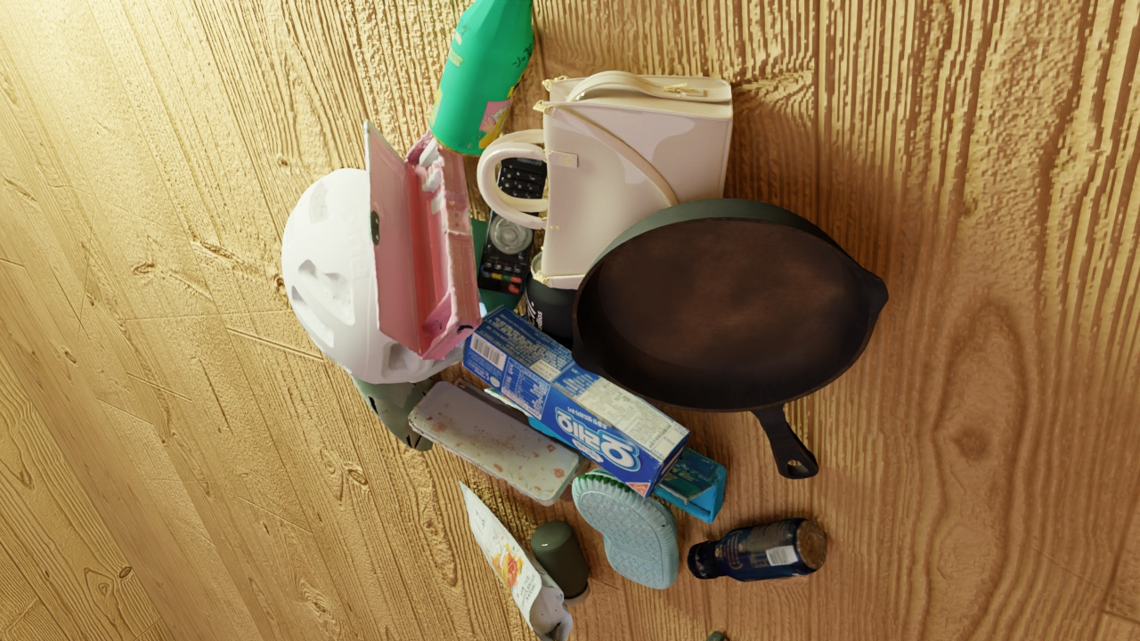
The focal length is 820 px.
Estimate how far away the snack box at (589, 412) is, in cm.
76.4
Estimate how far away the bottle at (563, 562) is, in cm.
108.3
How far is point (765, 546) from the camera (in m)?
0.833
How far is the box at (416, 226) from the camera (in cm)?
78.6
